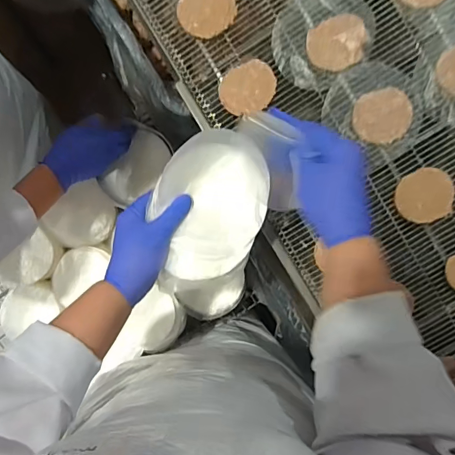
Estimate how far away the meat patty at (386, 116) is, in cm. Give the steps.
Edges: (351, 116), (413, 116)
Actual size ≈ 7.8 cm
Size in the image = 413 - 351 = 62 px
Focal length ≈ 410 px
Depth = focal length × actual size / size in the image = 410 × 7.8 / 62 = 51.6 cm
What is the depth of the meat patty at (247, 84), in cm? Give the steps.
Edges: (218, 88), (276, 88)
Actual size ≈ 7.5 cm
Size in the image = 276 - 218 = 58 px
Depth = focal length × actual size / size in the image = 410 × 7.5 / 58 = 53.0 cm
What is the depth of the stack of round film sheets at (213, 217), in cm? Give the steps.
Edges: (208, 129), (208, 279)
Actual size ≈ 16.6 cm
Size in the image = 279 - 129 = 150 px
Depth = focal length × actual size / size in the image = 410 × 16.6 / 150 = 45.4 cm
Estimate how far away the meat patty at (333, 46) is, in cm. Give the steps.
Edges: (305, 43), (368, 43)
Actual size ≈ 8.0 cm
Size in the image = 368 - 305 = 63 px
Depth = focal length × actual size / size in the image = 410 × 8.0 / 63 = 52.1 cm
